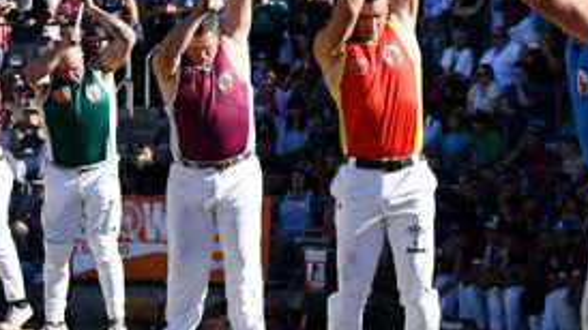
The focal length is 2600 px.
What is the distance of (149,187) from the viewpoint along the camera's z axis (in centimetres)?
2874

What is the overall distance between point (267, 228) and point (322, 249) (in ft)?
3.42

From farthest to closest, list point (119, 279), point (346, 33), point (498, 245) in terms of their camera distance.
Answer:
point (498, 245), point (119, 279), point (346, 33)

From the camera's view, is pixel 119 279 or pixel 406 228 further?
pixel 119 279

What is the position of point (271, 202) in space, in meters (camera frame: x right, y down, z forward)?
(-0.24, 0.41, 28.14)

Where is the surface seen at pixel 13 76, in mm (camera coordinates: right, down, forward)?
(-3167, -1008, 29466)

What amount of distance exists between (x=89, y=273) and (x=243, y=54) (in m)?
13.0

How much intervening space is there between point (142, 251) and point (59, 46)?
35.3 ft

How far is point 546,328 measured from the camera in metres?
23.6

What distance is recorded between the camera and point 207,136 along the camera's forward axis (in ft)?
50.5

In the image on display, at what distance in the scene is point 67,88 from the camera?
57.8ft

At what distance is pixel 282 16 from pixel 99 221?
14355 millimetres

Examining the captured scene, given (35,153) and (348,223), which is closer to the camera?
(348,223)

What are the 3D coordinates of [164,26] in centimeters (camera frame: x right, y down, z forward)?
(-154, -165, 3093)

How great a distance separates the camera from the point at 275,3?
3191 centimetres

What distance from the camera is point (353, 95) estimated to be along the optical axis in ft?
45.1

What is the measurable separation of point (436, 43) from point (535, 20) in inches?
73.7

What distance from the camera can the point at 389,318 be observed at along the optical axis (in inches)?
985

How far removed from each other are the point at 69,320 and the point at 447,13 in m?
6.01

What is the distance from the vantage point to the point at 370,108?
13687 mm

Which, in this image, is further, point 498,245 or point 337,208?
point 498,245

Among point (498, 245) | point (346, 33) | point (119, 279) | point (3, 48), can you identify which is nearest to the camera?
point (346, 33)

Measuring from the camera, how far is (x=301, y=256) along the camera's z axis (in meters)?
27.5
